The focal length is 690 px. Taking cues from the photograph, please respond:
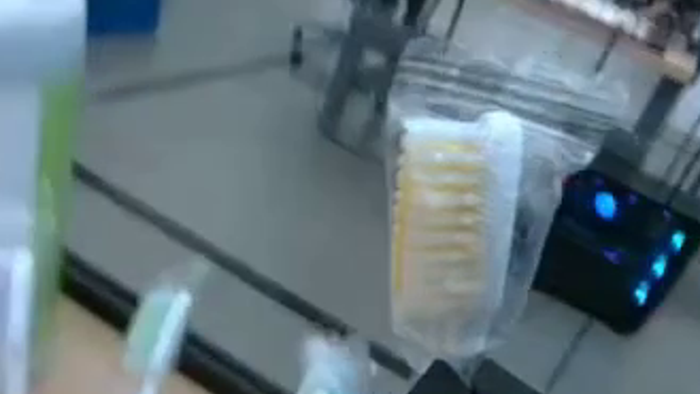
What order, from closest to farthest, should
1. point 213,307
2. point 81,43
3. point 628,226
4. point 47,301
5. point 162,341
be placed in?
1. point 162,341
2. point 81,43
3. point 47,301
4. point 213,307
5. point 628,226

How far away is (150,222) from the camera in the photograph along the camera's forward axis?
1.99 meters

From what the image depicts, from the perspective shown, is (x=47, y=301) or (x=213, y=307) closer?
(x=47, y=301)

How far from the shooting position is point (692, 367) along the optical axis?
2.24m

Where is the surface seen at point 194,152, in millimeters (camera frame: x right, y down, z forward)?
(-528, -146, 2427)

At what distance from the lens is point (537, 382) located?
75.18 inches

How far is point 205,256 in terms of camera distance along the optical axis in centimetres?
192.5

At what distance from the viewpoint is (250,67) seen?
3.28 meters

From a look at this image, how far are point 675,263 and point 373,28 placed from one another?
141.5 centimetres

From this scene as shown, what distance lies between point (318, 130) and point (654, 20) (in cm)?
136.8

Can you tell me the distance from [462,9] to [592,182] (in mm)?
1288

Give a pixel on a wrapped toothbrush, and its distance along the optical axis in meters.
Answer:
(450, 231), 0.111 meters

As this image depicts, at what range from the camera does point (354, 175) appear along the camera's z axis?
2644 mm

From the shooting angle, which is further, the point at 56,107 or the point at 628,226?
the point at 628,226

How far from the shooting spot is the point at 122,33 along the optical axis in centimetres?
312.4

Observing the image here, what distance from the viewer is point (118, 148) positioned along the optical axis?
229.7cm

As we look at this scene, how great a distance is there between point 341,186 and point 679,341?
135.0cm

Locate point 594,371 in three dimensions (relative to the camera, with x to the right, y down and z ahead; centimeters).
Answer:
(75.6, 53.8, 203.6)
